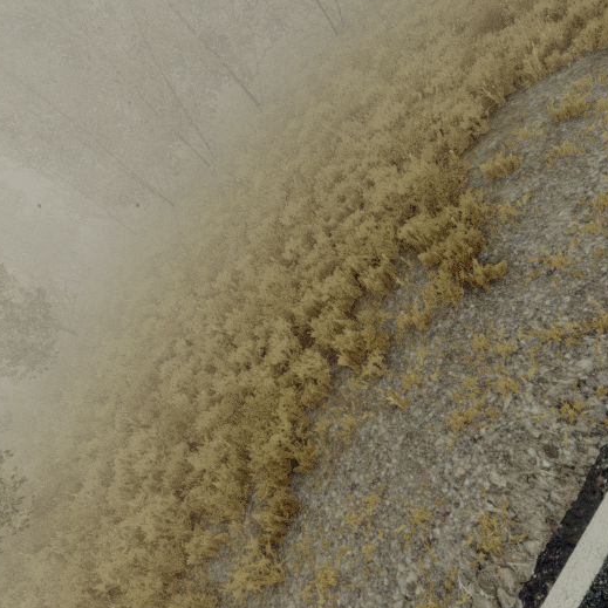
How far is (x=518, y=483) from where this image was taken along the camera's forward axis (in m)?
3.02

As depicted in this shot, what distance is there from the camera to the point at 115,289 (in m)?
17.0

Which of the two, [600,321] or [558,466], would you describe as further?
[600,321]

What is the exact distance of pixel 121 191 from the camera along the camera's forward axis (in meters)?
17.4

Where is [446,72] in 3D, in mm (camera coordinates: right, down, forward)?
(2825, -4556, 7437)

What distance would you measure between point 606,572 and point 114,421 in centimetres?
998

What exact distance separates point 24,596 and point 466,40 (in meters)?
14.7

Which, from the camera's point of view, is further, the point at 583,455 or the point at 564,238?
the point at 564,238

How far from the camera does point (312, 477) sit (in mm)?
4504

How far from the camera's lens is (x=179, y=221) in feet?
52.7

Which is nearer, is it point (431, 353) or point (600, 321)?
point (600, 321)

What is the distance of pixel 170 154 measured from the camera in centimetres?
1811

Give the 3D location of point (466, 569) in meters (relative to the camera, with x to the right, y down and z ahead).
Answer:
(1.33, 2.17, 2.91)

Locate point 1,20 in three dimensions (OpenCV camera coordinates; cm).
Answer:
(-1236, -1160, 1651)

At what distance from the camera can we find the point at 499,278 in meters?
4.33

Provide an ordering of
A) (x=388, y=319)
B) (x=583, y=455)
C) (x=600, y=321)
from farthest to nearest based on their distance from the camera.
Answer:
(x=388, y=319) > (x=600, y=321) > (x=583, y=455)

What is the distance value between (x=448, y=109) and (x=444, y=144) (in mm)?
781

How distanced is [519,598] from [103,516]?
750 centimetres

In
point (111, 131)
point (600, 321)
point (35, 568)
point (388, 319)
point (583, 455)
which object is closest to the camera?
point (583, 455)

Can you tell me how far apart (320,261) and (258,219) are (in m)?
4.16

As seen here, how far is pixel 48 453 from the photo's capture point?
10.6 meters

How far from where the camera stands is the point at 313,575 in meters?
3.77

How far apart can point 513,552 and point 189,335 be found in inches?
316
